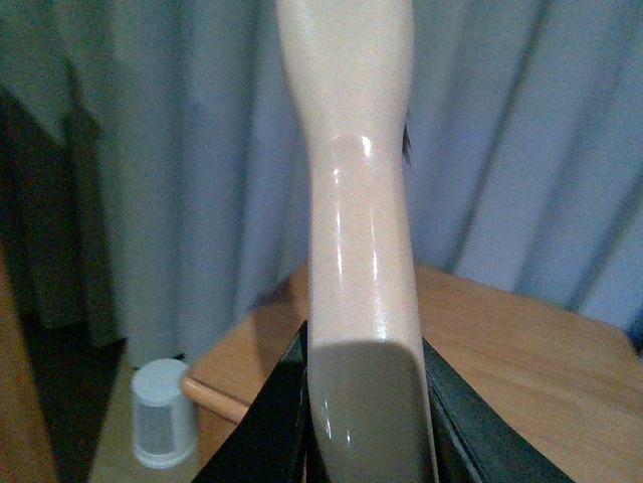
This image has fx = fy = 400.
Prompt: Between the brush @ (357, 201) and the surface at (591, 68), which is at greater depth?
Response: the surface at (591, 68)

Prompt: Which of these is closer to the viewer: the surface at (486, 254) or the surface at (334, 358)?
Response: the surface at (334, 358)

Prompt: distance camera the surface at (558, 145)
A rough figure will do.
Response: approximately 55 centimeters

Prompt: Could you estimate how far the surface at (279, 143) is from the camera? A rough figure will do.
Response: approximately 65 centimeters

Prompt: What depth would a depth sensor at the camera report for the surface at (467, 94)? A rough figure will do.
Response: approximately 57 centimeters

